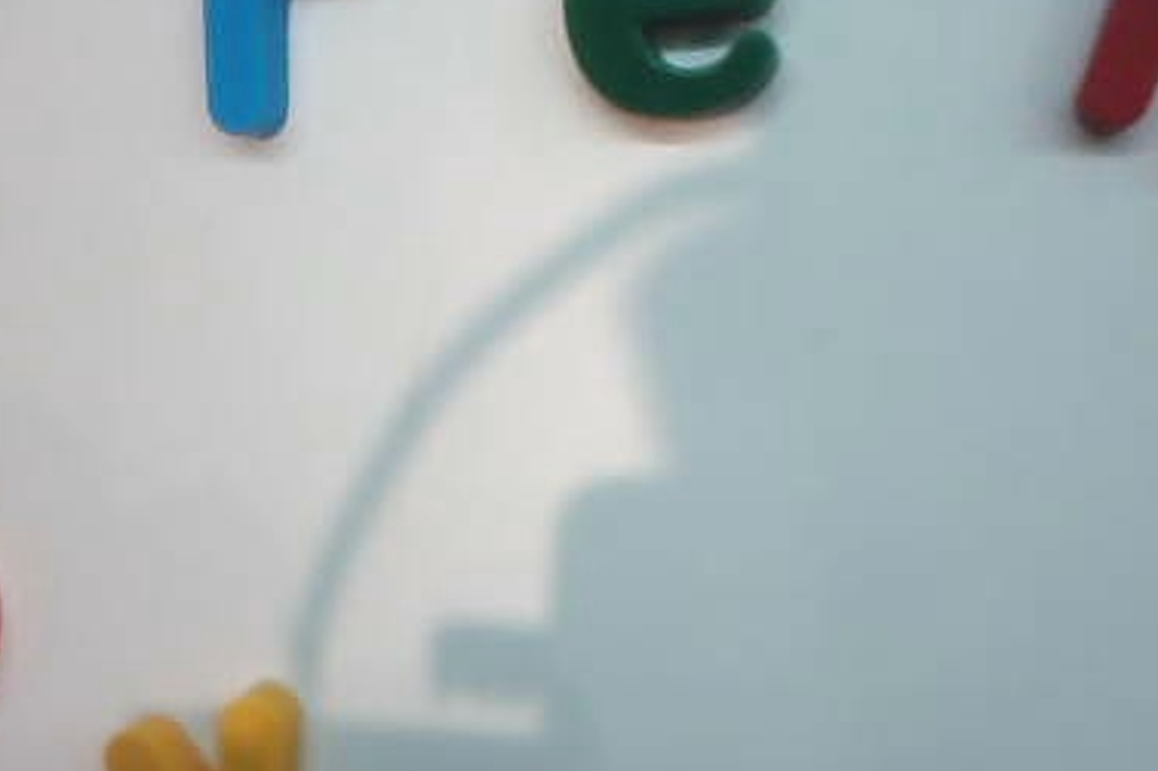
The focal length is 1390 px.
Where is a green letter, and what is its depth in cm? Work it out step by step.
Pixel: (618, 13)
Opposite edges: (566, 1), (772, 1)
Size in pixels = 772 - 566 = 206 px
Real size ≈ 2.1 cm
Distance = focal length * real size / size in pixels = 1390 * 2.1 / 206 = 14.2 cm
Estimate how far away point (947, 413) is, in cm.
14.7
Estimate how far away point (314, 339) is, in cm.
15.8
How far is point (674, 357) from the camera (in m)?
0.152
